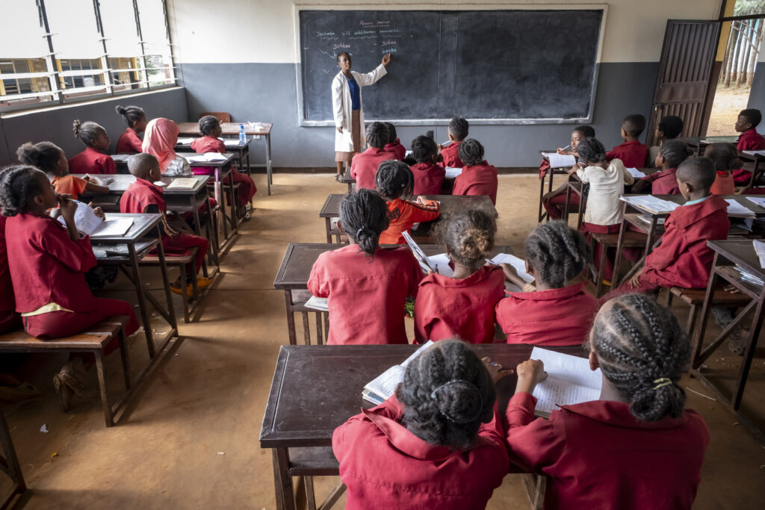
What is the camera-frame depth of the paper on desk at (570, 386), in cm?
132.7
